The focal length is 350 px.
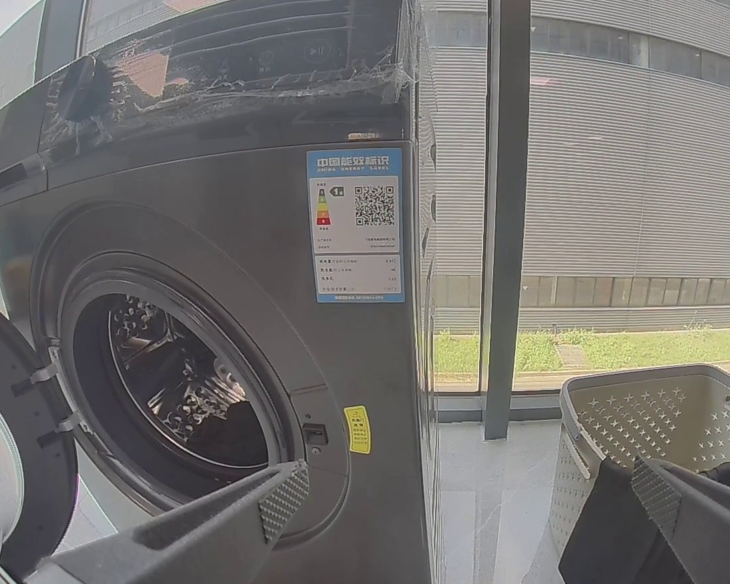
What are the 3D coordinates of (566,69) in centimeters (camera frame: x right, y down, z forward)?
(46.5, -56.2, 66.4)

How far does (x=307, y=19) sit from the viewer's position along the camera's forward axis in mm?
208

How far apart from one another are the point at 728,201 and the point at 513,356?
2.720 ft

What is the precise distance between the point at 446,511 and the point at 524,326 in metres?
0.547

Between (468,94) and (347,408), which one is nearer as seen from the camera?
(347,408)

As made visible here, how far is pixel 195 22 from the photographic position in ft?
0.753

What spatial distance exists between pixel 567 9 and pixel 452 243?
679 millimetres

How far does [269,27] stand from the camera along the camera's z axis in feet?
0.706

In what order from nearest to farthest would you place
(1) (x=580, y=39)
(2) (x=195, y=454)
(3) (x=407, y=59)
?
1. (3) (x=407, y=59)
2. (2) (x=195, y=454)
3. (1) (x=580, y=39)

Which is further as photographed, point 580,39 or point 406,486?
point 580,39

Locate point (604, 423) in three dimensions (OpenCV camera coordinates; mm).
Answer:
(457, 268, 547)

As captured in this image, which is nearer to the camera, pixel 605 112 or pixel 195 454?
pixel 195 454

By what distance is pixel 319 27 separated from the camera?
20.7 centimetres

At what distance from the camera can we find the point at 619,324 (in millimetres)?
850

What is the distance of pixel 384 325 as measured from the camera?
26.7 cm

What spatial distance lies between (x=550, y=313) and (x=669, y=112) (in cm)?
67.0

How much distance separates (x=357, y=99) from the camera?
214 mm

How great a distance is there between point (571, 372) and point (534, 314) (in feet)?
0.815

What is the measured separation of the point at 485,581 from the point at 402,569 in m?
0.289

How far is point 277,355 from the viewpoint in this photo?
30.6 cm

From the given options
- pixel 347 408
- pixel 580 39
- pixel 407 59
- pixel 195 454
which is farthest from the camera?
pixel 580 39

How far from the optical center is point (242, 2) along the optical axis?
21.9 cm

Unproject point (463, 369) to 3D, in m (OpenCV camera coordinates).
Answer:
(0.285, 0.232, 0.985)
